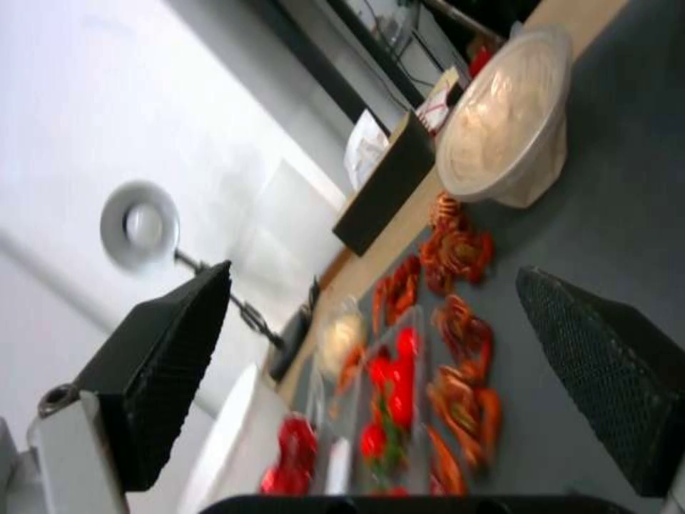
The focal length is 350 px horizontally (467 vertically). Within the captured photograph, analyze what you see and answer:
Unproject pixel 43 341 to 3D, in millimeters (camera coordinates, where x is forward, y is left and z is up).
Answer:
(1298, 1132, -234)

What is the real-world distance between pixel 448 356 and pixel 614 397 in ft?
0.897

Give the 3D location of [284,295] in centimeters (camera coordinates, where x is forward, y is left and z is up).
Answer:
(104.4, 17.8, -8.2)

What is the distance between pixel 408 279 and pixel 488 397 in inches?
8.82

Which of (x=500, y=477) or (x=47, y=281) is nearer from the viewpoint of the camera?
(x=500, y=477)

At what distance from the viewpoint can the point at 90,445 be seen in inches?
2.45

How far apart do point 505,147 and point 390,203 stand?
32.7cm

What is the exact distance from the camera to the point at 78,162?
3.127 ft

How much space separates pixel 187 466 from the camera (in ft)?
3.985

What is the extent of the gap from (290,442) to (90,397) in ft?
1.451

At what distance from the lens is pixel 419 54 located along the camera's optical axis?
5.276 feet

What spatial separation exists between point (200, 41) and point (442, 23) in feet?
6.048

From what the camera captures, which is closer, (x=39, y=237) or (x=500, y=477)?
(x=500, y=477)

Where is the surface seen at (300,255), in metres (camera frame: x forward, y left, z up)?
(0.917, 0.113, 0.005)

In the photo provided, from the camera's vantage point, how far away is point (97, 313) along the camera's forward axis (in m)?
1.238

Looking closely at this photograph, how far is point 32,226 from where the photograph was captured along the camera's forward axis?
1.090 m

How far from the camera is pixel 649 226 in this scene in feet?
0.759

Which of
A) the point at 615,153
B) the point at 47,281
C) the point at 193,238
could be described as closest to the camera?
the point at 615,153

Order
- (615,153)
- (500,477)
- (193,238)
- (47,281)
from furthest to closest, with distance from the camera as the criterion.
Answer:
(47,281)
(193,238)
(615,153)
(500,477)

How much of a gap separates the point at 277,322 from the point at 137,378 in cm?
104.4

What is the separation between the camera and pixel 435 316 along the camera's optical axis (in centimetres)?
40.1

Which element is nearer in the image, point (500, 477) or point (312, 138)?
point (500, 477)

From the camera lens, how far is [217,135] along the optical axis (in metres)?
0.845
